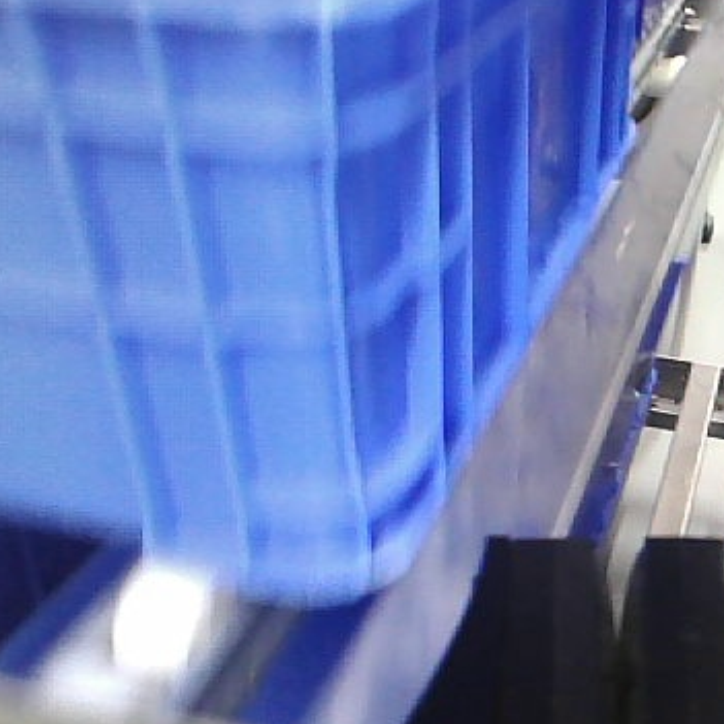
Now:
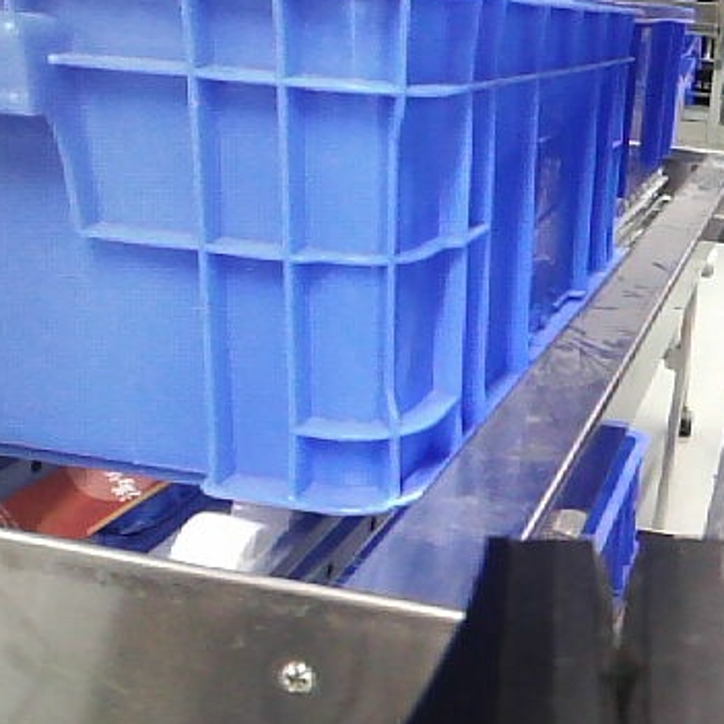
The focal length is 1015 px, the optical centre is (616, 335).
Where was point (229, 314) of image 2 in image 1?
[146, 381]
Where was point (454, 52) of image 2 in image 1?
[406, 43]
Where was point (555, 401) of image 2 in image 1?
[556, 403]
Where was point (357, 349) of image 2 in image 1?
[307, 422]
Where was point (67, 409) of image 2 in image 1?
out of view
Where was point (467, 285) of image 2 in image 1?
[444, 299]
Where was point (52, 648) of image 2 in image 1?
out of view
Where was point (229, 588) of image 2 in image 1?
out of view
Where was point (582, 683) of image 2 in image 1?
on the gripper
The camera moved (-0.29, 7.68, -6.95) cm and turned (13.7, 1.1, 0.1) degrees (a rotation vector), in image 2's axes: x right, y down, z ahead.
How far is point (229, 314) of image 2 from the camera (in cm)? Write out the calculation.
In image 1: (146, 381)
Lens distortion: small
With the camera's turn undone = (146, 381) rotated by (-13.7, -1.1, -0.1) degrees = (102, 634)
Disparity in y = 634 - 314 = 320 px
Pixels from centre = 634 - 335 = 299 px
Depth = (focal length × move down - pixels from centre × move ahead) / disparity = (1015 × 7.68 - 299 × (-6.95)) / 320 = (7795.2 - (-2078.05)) / 320 = 9873.25 / 320 = 30.9 cm
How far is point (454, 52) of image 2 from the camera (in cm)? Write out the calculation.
In image 1: (406, 43)
Lens distortion: small
With the camera's turn undone = (406, 43) rotated by (-13.7, -1.1, -0.1) degrees = (394, 293)
Disparity in y = 293 - 52 = 241 px
Pixels from centre = 293 - 335 = -42 px
Depth = (focal length × move down - pixels from centre × move ahead) / disparity = (1015 × 7.68 - (-42) × (-6.95)) / 241 = (7795.2 - 291.9) / 241 = 7503.3 / 241 = 31.1 cm
